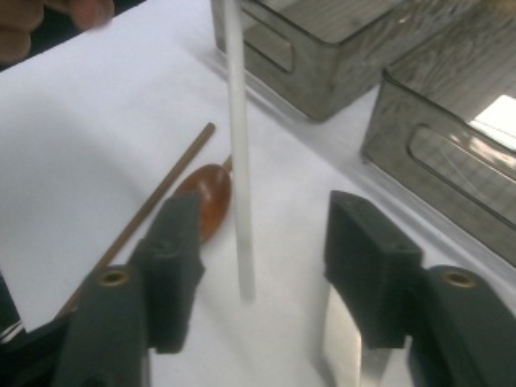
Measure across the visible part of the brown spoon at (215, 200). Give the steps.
True size ≈ 3.8 cm
Edges: (198, 170), (225, 218)
Apparent size = sqrt((225 - 198)^2 + (218 - 170)^2) = 55 px
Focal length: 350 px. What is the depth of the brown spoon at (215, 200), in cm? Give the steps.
Depth = focal length * true size / apparent size = 350 * 3.8 / 55 = 24.2 cm
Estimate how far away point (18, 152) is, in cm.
31.1
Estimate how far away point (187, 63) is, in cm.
35.3
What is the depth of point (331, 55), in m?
0.238
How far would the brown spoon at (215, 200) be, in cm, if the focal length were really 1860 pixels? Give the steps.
Depth = focal length * true size / apparent size = 1860 * 3.8 / 55 = 128.5 cm
